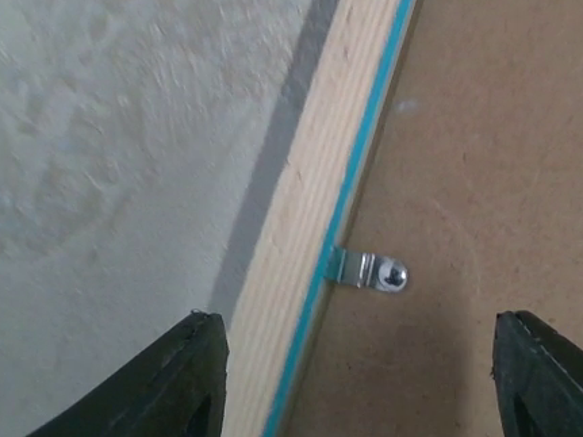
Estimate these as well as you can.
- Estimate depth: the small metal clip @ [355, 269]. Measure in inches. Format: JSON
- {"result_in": 4.8}
